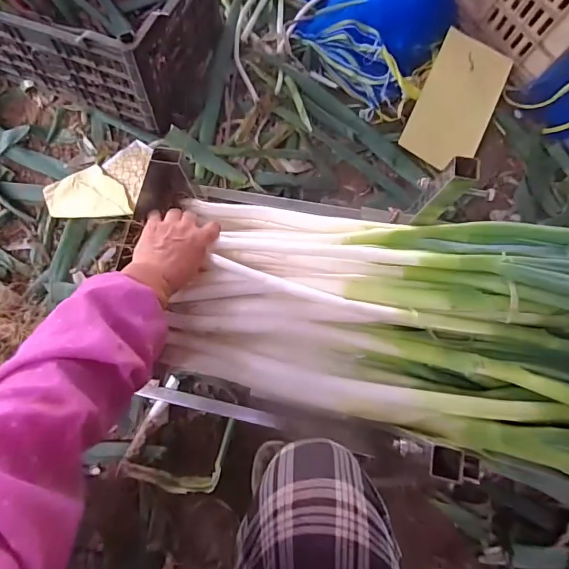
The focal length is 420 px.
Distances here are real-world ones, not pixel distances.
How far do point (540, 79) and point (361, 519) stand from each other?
3.078 feet

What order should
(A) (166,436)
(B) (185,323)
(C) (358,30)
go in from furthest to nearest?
(C) (358,30) → (A) (166,436) → (B) (185,323)

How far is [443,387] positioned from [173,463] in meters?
0.475

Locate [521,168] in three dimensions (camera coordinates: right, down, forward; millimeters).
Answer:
(481, -247, 900)

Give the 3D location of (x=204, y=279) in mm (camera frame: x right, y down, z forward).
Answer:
(-104, -10, 531)

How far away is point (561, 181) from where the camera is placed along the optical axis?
2.975 feet

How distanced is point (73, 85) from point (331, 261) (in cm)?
68.3

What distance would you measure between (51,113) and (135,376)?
78.2 centimetres

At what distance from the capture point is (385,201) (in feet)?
2.942

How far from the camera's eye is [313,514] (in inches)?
13.88

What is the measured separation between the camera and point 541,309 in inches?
19.29

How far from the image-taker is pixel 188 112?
2.836 ft

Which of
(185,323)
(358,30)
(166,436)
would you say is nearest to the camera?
(185,323)

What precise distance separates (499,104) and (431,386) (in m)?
0.705

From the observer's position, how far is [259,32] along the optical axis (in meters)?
0.922

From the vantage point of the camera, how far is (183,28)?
0.741 m

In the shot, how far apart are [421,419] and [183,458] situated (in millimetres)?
446

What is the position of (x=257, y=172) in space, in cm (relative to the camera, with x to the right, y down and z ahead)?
(-5.8, -23.0, 83.2)

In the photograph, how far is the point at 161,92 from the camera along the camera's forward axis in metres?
0.799

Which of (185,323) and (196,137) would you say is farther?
(196,137)

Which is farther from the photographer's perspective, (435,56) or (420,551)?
(435,56)

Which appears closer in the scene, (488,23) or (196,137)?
(196,137)

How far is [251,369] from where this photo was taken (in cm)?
55.8
